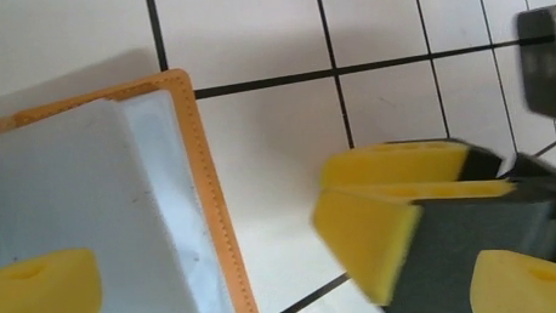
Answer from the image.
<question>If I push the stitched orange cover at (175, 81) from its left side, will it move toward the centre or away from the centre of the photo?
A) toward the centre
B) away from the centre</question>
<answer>A</answer>
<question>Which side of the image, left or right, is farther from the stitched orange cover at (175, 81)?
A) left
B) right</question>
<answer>B</answer>
